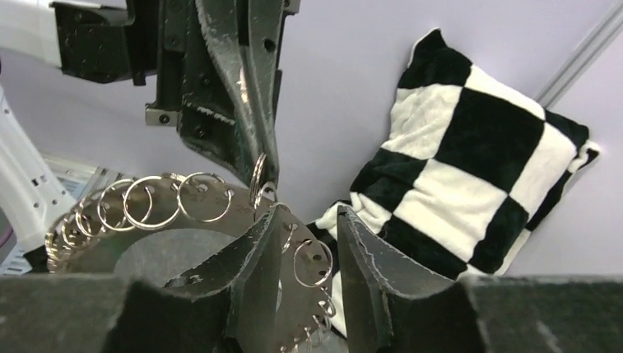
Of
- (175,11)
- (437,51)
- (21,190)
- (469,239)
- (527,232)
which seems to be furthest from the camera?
(527,232)

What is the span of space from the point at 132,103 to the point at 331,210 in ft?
1.428

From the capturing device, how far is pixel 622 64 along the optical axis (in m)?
0.663

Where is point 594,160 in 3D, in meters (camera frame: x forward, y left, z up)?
(0.657, -0.529, 0.029)

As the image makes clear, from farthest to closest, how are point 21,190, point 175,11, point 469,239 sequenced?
point 469,239 > point 21,190 > point 175,11

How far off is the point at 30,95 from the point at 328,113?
55.3cm

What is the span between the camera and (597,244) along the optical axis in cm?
61.5

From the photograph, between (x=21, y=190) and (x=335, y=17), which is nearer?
(x=21, y=190)

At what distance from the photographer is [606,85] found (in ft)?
2.223

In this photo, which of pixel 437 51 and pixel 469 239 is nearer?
pixel 469 239

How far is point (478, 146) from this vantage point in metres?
0.623

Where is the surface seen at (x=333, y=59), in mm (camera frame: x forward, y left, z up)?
(675, -42, 222)

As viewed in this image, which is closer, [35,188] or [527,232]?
[35,188]

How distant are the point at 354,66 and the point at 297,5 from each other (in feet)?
1.589

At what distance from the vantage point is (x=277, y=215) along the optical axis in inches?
5.51

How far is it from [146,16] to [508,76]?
2.356 feet

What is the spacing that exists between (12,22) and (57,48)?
1.92 inches

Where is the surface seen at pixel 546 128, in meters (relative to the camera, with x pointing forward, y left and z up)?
(0.628, -0.419, 0.085)

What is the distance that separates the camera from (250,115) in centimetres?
16.8

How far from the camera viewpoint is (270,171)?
16.2 centimetres

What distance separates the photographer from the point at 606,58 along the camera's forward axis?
0.691 m

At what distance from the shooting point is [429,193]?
63.5 cm

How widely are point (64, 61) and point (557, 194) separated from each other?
800 mm
